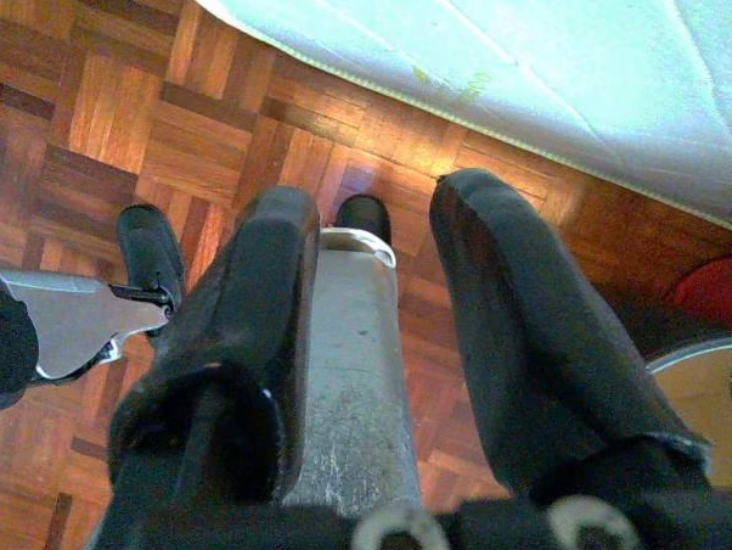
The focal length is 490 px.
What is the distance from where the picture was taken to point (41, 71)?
2.123 ft

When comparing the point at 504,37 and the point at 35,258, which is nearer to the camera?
the point at 504,37

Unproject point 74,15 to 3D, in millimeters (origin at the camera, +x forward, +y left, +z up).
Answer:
(627, 373, 332)

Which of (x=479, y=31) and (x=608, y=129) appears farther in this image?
(x=608, y=129)

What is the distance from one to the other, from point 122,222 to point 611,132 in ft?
1.929

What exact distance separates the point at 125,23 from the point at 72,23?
71 millimetres

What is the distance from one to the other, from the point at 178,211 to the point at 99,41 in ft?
0.768

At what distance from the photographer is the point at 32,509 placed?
80.9 cm

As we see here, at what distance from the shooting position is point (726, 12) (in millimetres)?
187

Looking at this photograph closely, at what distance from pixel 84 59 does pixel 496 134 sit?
1.769 feet

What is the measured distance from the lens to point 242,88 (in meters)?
0.631

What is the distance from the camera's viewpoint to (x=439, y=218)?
0.325 feet

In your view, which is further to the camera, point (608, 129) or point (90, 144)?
point (90, 144)

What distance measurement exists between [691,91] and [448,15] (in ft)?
0.441

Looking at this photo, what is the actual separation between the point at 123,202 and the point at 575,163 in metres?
0.600

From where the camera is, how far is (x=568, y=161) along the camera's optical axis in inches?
23.47

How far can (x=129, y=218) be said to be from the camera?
65.5cm

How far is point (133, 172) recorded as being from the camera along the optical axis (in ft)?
2.201

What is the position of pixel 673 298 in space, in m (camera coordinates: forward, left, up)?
(0.644, -0.406, -0.031)

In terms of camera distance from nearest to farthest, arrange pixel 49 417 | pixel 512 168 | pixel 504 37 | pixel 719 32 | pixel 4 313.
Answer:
pixel 719 32, pixel 504 37, pixel 4 313, pixel 512 168, pixel 49 417

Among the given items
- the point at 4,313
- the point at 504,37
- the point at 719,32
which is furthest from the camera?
the point at 4,313

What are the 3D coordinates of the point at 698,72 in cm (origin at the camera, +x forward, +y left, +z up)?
(23.3, -16.1, 9.8)

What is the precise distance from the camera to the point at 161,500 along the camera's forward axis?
0.208 ft
